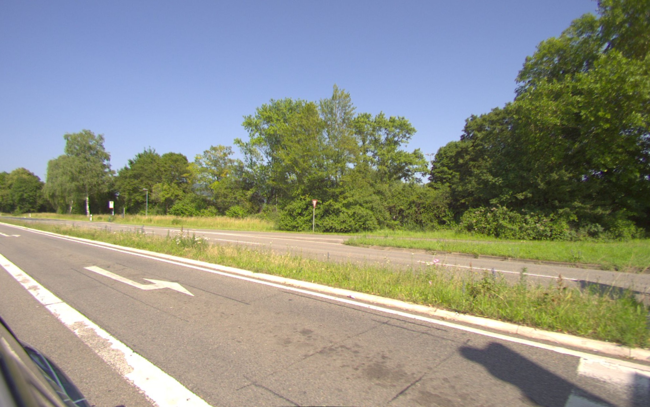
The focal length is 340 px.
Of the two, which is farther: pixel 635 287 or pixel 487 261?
pixel 487 261

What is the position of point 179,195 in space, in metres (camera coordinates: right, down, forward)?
(-26.27, -1.25, 63.25)

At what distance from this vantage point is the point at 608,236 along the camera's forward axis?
20.7m

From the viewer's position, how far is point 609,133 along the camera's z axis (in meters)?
19.7

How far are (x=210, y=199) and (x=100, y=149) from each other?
35.6m

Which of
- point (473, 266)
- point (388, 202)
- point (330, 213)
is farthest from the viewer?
point (388, 202)

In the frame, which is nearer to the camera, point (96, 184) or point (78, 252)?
point (78, 252)

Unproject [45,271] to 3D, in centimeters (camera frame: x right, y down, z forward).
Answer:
(-674, 165, 828)

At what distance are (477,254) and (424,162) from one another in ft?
105

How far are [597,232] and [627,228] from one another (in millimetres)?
1435

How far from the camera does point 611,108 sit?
17996 mm

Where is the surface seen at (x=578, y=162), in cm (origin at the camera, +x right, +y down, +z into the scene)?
(1909, -283, 2492)

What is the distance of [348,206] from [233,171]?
31.5 meters

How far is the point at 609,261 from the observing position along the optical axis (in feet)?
34.5

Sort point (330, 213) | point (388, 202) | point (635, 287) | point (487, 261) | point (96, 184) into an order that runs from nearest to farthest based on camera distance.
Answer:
point (635, 287) < point (487, 261) < point (330, 213) < point (388, 202) < point (96, 184)

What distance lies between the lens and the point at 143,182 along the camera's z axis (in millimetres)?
69117

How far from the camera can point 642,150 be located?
20968 millimetres

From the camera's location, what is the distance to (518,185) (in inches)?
920

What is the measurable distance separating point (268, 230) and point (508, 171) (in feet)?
65.8

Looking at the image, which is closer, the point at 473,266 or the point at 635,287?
the point at 635,287

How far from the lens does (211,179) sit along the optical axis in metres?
59.5

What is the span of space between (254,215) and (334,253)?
39.7 m

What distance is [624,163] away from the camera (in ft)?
62.6
